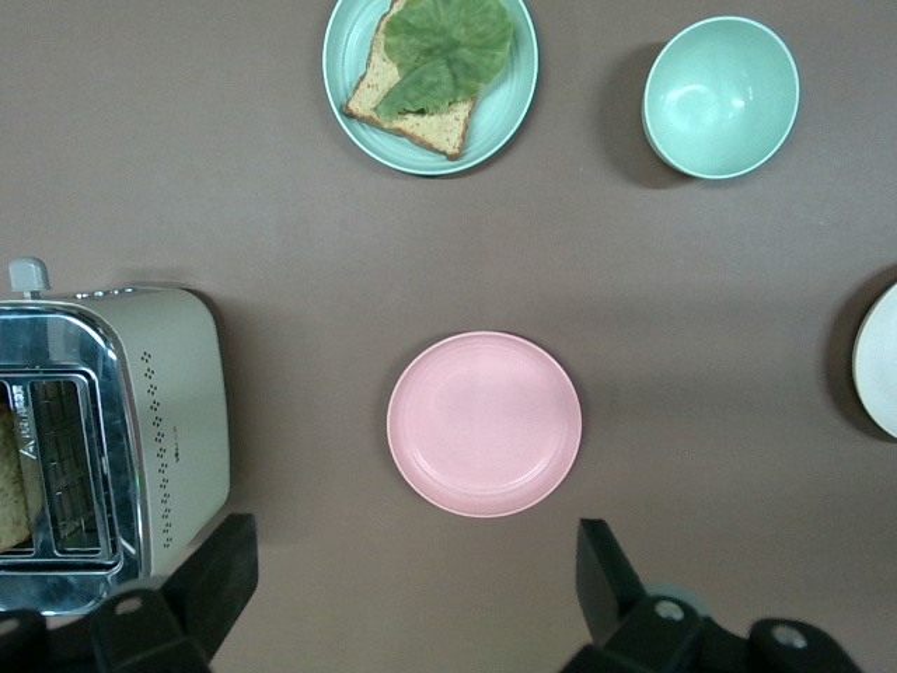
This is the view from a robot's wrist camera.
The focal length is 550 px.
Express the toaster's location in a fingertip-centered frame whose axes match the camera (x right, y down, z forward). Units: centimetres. (-23.8, -3.5, 23.1)
